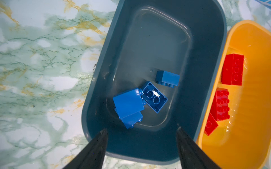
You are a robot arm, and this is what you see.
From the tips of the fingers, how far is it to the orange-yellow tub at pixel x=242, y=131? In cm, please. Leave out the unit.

26.8

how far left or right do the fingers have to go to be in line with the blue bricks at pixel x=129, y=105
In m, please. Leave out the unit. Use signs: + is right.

-0.016

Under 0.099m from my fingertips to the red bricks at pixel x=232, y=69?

No

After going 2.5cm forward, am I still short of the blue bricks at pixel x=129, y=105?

Yes

